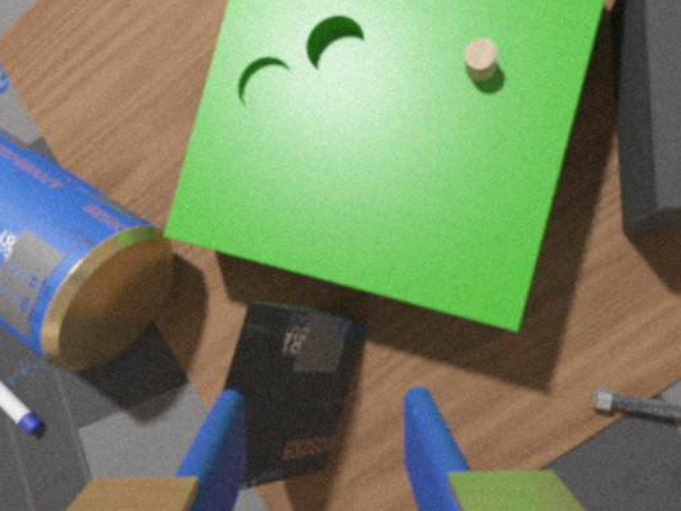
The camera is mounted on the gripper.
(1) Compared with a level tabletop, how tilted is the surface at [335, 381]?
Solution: 73°
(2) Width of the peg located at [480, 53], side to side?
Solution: 1.1 cm
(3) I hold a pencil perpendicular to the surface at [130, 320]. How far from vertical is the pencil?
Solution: 90°
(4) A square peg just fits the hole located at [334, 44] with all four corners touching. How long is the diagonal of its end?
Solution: 2.4 cm
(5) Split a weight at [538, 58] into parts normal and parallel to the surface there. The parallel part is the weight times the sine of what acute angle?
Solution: 0°
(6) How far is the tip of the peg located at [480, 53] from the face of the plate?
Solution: 1.1 cm
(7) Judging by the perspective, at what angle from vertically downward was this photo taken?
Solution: 15°
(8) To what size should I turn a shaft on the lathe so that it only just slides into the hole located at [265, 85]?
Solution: 2.4 cm
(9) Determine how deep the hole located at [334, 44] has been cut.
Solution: 1.0 cm
